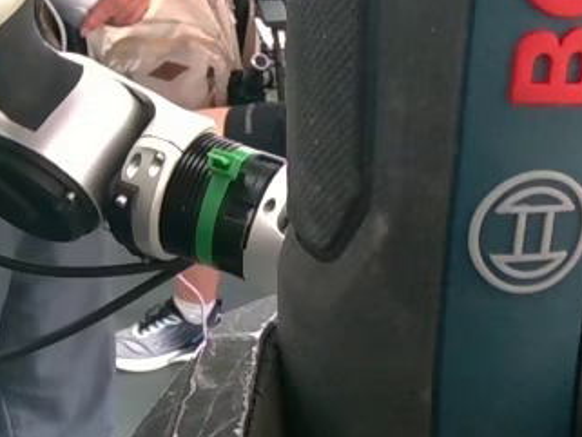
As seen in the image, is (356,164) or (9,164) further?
(9,164)

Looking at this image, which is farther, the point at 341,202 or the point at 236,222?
the point at 236,222

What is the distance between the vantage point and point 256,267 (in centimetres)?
28.3

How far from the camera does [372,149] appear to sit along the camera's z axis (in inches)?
2.36

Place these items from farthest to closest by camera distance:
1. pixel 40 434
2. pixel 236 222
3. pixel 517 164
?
pixel 40 434 > pixel 236 222 > pixel 517 164

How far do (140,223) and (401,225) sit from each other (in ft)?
0.822

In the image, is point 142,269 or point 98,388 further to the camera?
point 98,388

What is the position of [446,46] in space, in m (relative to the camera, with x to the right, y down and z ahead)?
(0.013, -0.014, 0.056)

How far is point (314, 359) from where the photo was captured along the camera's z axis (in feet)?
0.229

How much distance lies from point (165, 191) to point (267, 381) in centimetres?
23.0

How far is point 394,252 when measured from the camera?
61 mm

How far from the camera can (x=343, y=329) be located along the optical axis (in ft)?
0.216

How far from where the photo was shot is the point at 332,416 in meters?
0.070

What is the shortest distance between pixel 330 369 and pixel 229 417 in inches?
0.43

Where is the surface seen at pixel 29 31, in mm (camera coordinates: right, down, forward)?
(-101, -73, 299)

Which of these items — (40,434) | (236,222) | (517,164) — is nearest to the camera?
(517,164)

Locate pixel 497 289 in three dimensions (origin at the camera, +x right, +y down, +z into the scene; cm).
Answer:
(1.8, 0.6, 6.0)

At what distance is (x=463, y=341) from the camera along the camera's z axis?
0.062 meters

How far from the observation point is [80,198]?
30.4 centimetres

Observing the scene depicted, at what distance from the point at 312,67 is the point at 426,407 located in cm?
3.2

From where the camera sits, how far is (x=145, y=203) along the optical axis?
0.298 meters
